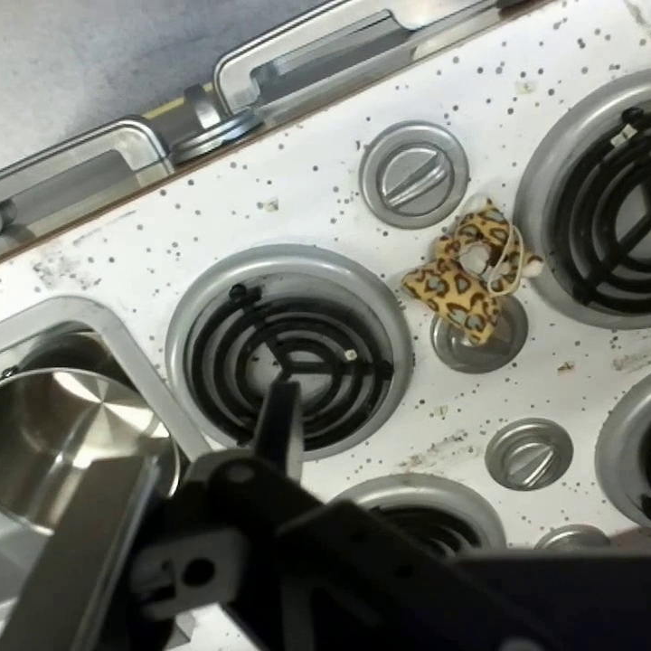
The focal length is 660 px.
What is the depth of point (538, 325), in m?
0.375
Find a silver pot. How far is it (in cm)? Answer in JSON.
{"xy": [60, 414], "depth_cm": 41.2}
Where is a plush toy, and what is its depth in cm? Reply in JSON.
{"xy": [482, 263], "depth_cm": 34.4}
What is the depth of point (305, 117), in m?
0.319
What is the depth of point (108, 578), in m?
0.085
